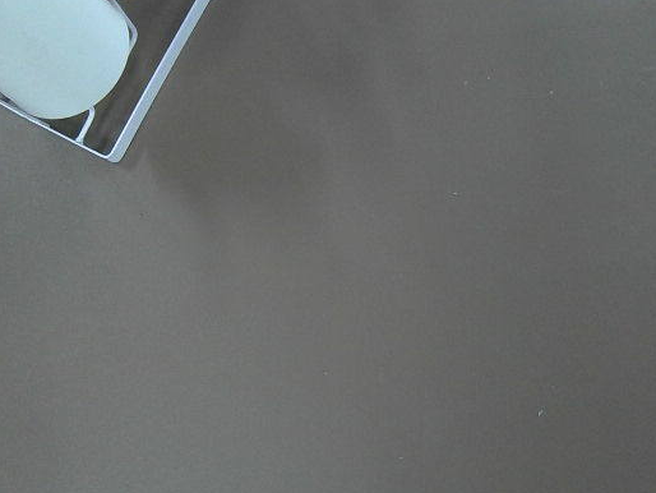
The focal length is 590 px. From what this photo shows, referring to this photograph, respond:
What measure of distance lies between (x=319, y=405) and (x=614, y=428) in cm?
18.0

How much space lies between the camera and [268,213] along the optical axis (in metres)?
0.389

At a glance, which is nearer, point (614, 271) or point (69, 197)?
point (614, 271)

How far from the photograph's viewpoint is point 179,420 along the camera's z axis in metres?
0.381

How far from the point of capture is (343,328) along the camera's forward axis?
1.239 ft

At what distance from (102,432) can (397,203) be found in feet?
0.783

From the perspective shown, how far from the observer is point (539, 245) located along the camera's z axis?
1.220 feet

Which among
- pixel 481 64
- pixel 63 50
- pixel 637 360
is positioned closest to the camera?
pixel 63 50

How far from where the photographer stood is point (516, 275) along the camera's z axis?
371 millimetres

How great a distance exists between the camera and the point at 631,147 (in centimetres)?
37.2

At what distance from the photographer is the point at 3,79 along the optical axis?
11.64 inches

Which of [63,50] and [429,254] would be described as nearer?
[63,50]

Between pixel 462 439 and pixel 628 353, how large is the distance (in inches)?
4.53

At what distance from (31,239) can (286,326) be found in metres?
0.182

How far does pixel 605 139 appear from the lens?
1.228ft

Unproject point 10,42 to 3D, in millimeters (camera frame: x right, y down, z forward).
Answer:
(-146, -94, 275)

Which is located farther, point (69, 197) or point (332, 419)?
point (69, 197)

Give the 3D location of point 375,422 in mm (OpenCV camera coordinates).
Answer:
(30, 109, 370)

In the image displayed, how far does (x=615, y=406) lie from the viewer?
14.13 inches

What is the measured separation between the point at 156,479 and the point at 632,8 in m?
0.432

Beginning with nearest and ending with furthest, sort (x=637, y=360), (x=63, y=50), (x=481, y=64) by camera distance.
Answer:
(x=63, y=50)
(x=637, y=360)
(x=481, y=64)

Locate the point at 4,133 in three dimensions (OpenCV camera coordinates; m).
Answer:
(-0.221, -0.077, 0.411)

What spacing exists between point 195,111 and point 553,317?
26.8 cm
